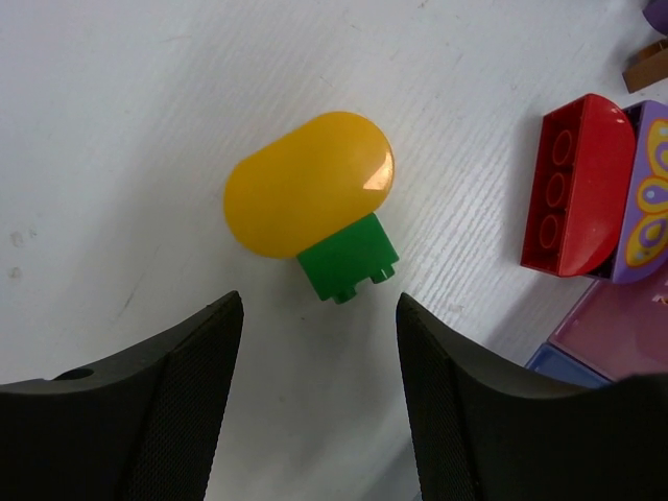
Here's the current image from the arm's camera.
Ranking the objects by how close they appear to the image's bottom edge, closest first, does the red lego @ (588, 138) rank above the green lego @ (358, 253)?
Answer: No.
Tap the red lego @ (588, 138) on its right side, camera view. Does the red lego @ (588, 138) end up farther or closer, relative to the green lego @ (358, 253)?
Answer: Closer.
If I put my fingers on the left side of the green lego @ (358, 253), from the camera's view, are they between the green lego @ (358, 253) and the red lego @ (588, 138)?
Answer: No.
